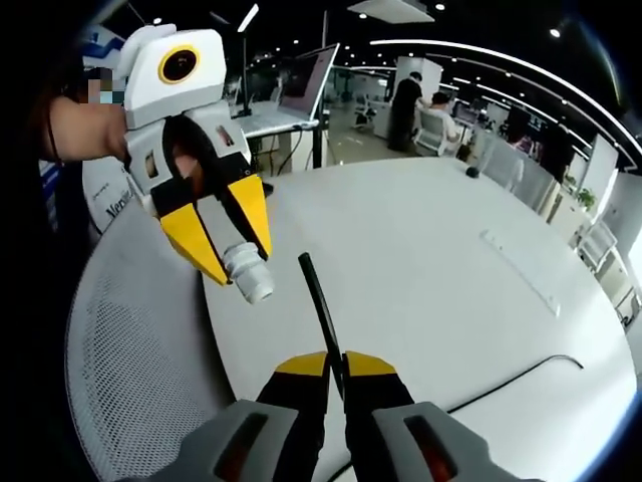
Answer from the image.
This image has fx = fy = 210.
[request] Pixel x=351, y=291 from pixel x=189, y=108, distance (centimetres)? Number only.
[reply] 29.0
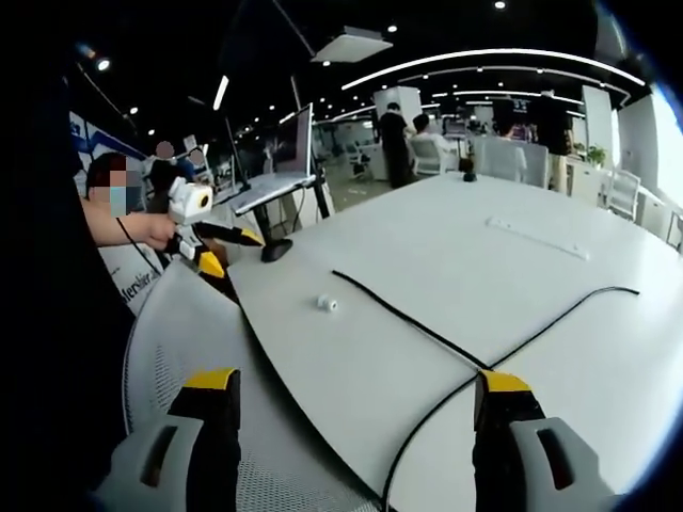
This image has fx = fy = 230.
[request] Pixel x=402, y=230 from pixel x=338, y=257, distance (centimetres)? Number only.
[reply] 18.1
